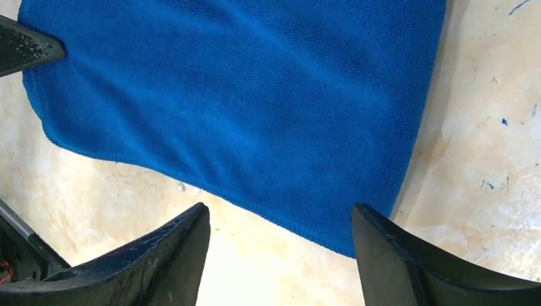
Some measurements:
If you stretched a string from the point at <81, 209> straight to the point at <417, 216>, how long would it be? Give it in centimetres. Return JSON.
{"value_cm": 33.4}

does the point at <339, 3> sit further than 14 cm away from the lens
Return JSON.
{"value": true}

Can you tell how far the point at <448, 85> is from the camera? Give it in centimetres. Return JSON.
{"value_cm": 18.3}

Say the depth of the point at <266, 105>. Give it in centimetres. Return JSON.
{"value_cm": 22.5}

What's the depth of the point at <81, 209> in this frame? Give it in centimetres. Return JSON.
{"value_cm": 37.1}

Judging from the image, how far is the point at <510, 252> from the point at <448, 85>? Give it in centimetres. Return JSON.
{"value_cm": 9.6}

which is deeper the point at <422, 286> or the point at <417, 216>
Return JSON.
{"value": "point at <417, 216>"}

